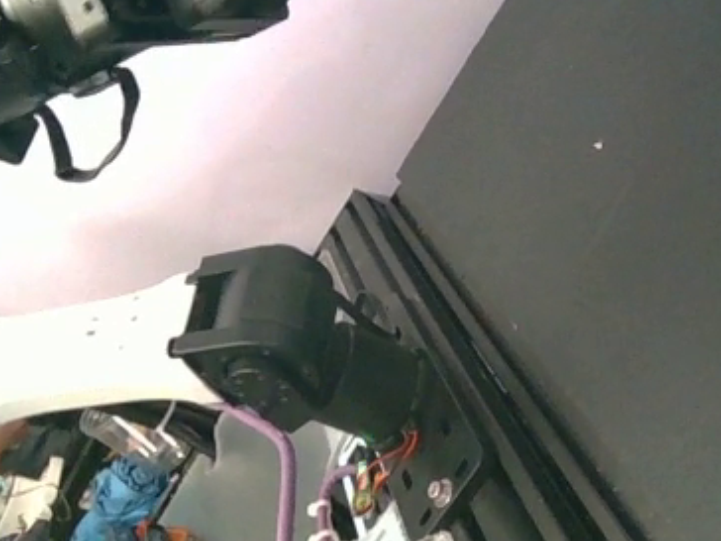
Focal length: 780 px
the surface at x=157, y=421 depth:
793 mm
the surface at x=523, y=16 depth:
601 mm
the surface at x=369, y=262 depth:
631 mm
